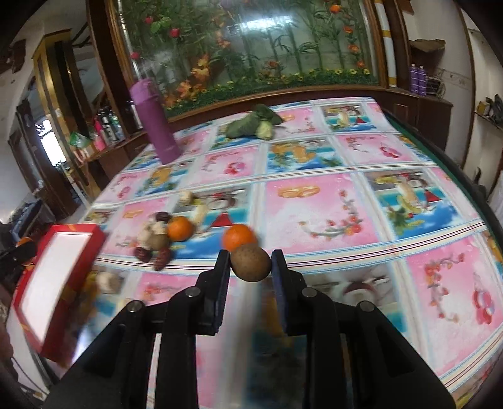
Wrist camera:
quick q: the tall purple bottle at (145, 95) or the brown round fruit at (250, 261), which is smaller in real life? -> brown round fruit
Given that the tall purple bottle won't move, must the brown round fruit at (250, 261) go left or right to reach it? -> left
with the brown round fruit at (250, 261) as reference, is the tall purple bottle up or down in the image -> up
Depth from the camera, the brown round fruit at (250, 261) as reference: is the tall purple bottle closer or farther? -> farther
